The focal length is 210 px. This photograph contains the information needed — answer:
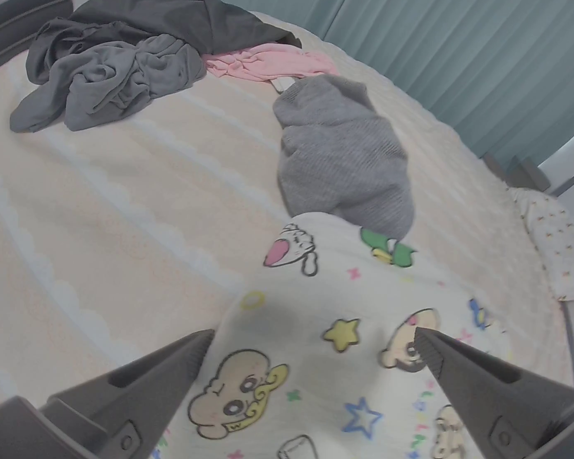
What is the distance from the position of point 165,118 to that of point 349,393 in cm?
28.6

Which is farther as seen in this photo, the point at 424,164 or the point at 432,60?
the point at 432,60

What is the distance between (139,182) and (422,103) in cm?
144.3

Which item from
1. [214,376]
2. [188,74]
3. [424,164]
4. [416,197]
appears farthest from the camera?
[424,164]

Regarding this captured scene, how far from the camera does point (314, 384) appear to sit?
9.4cm

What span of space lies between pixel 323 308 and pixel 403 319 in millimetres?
55

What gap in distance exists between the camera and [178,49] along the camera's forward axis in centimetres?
21.7

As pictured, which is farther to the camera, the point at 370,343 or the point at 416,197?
the point at 416,197

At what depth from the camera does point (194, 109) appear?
0.740 feet

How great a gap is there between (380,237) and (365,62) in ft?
4.29

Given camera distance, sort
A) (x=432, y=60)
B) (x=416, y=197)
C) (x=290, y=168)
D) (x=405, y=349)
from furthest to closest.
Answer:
(x=432, y=60) → (x=416, y=197) → (x=290, y=168) → (x=405, y=349)

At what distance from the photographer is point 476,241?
0.31 metres

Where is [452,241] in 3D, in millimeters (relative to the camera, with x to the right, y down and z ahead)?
(254, 19, 272)

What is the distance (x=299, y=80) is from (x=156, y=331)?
37.1 cm

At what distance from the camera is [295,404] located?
8.9 cm

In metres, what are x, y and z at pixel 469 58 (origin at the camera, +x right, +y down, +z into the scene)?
(0.952, -0.941, 0.701)

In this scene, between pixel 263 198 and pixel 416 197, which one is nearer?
pixel 263 198

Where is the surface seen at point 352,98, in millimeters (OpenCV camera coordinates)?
(84, -175, 248)

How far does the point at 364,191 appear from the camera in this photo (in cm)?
14.5

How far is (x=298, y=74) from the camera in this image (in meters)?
0.30

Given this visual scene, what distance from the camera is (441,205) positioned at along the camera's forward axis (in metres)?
0.32

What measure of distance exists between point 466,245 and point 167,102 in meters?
0.48

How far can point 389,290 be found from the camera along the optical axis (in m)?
0.12
